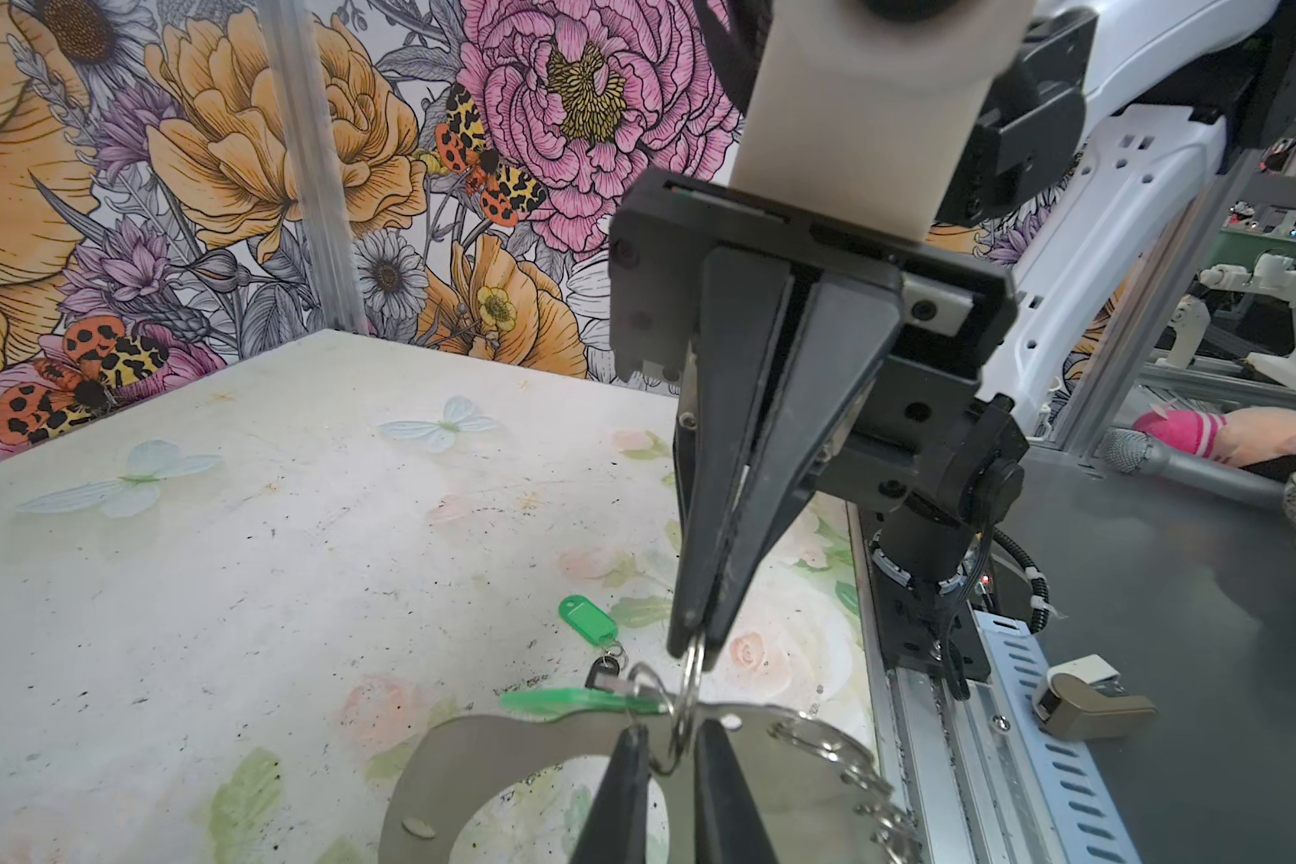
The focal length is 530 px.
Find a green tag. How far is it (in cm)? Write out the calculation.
Pixel: (585, 616)
Opposite edges: (564, 598), (613, 642)
Span in pixels = sqrt((613 - 564)^2 + (642 - 598)^2) = 66 px
Actual span ≈ 4.7 cm
Depth = focal length * actual span / span in pixels = 530 * 4.7 / 66 = 37.7 cm
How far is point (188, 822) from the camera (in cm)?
24.7
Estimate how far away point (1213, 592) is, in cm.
46.1
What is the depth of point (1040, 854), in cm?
27.3
